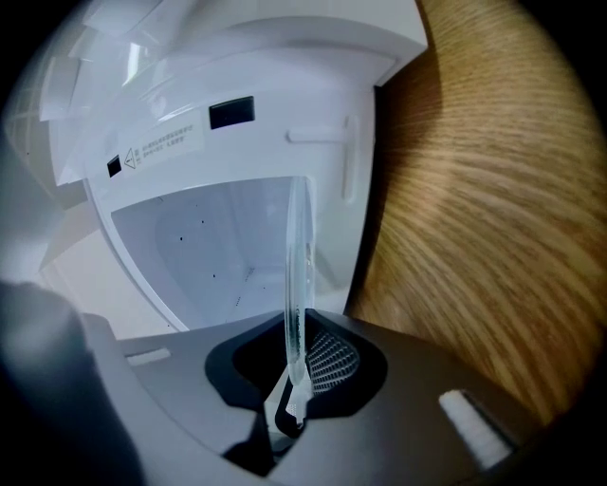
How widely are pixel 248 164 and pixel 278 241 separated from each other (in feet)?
1.03

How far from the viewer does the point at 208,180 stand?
6.3 centimetres

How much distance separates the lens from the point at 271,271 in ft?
1.34

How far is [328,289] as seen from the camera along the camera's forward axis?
107 millimetres

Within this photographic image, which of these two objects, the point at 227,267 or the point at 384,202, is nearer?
the point at 384,202

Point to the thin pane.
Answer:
[296, 276]

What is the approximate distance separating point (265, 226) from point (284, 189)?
0.339 ft

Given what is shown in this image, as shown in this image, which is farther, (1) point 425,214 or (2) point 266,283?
(2) point 266,283

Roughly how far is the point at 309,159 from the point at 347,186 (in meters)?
0.02

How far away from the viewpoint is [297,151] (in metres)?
0.06

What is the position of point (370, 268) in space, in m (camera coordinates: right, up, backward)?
(0.057, -0.024, -0.114)

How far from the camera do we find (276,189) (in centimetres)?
29.9

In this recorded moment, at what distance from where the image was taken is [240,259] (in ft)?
1.21

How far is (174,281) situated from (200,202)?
146 mm

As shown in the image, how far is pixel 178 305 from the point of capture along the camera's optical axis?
0.14 m

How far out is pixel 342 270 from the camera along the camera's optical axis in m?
0.10

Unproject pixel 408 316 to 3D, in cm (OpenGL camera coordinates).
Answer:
(5.8, -4.3, -6.4)

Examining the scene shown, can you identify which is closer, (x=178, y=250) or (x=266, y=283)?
(x=178, y=250)
